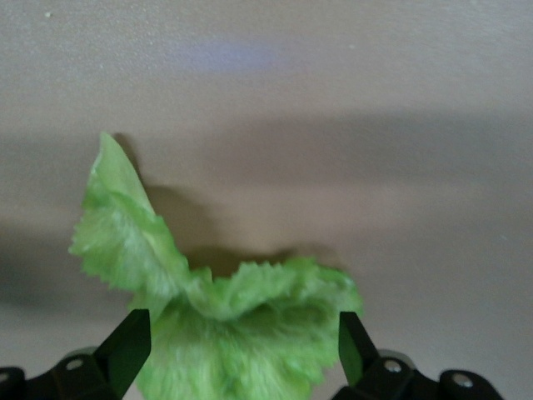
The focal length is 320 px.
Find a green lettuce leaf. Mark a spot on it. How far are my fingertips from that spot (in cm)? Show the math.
Where the fingertips would meet: pixel (247, 318), depth: about 16.4 cm
Green lettuce leaf: pixel (251, 335), depth: about 16.4 cm
Ahead = object depth - fingertip depth = 16.4 - 16.4 = 0.0 cm
Right of the fingertips: about 0.2 cm
Down from the fingertips: about 0.8 cm
Distance = sqrt(ahead^2 + right^2 + down^2) = sqrt(0.0^2 + 0.2^2 + 0.8^2) = 0.8 cm
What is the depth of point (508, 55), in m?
0.129
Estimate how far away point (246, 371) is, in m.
0.170
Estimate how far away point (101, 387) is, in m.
0.089
